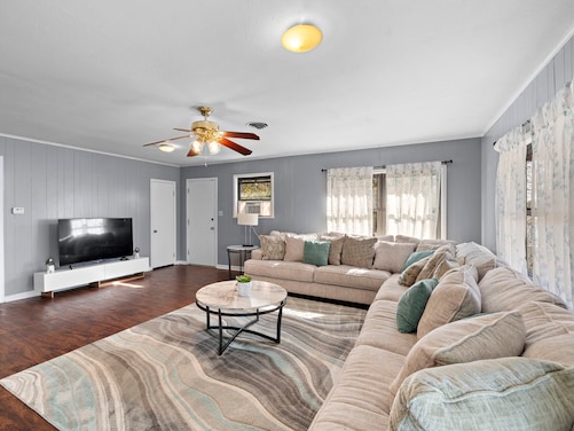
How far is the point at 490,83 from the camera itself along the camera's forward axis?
2.68 m

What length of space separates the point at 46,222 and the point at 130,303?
6.72 feet

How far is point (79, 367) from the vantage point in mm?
2362

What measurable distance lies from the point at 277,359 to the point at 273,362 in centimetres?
7

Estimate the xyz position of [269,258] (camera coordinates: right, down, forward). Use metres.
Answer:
(-0.31, 0.72, 4.98)

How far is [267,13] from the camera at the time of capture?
1.62 metres

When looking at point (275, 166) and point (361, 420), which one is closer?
point (361, 420)

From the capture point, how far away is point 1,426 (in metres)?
1.72

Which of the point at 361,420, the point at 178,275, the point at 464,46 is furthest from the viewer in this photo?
the point at 178,275

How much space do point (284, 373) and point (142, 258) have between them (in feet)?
14.5

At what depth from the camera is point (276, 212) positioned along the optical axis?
19.7ft

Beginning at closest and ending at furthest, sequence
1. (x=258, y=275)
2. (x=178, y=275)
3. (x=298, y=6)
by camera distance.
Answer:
(x=298, y=6)
(x=258, y=275)
(x=178, y=275)

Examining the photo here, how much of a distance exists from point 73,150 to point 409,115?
17.2ft

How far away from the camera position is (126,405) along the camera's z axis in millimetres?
1950

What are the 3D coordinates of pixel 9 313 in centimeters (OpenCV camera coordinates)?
(-353, 124, 357)

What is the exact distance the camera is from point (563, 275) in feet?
6.26

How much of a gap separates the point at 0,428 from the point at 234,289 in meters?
1.94

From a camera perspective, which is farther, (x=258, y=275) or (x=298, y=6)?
(x=258, y=275)

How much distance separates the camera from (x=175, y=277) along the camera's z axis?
5.61m

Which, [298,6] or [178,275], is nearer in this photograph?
[298,6]

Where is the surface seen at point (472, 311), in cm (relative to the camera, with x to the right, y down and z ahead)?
(103, 54, 174)

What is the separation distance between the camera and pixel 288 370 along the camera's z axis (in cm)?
243

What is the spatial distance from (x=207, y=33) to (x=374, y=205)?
4.04 m
